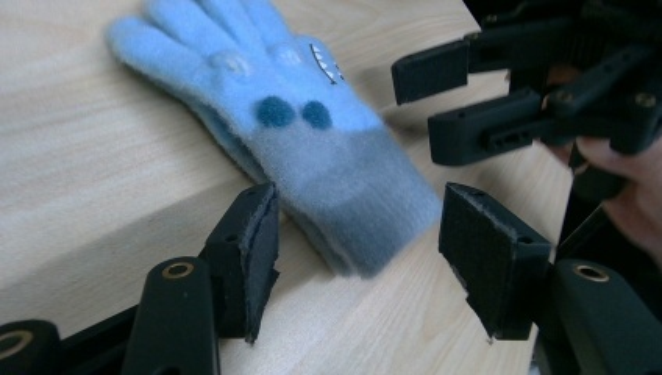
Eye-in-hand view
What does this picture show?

A fuzzy blue and grey glove lies on a light wooden surface, with black gripper jaws in front of it and another black gripper-like device with a hand near it on the right.

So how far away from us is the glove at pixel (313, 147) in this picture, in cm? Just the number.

12.1

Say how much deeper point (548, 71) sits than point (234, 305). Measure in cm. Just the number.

10.6

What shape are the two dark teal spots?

Round, like small dots

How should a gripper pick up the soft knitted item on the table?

Pinch the fabric gently at the thick cuff and lift it slowly so it doesn't snag.

